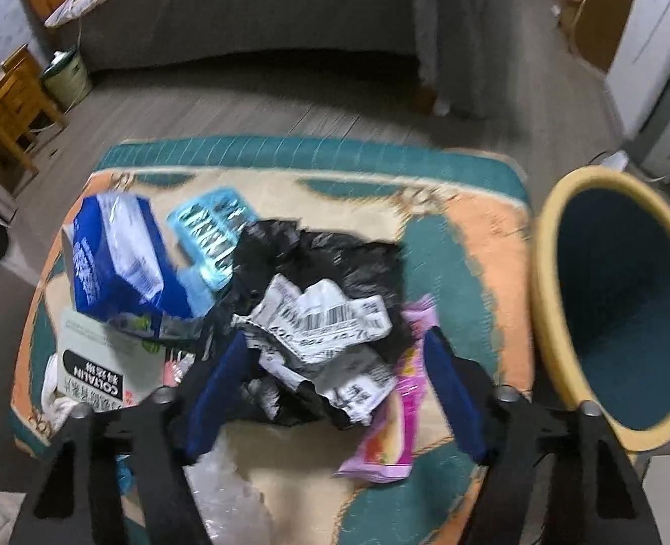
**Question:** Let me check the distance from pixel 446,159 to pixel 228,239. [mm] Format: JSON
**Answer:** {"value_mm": 194}

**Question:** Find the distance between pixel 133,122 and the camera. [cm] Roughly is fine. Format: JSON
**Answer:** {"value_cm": 75}

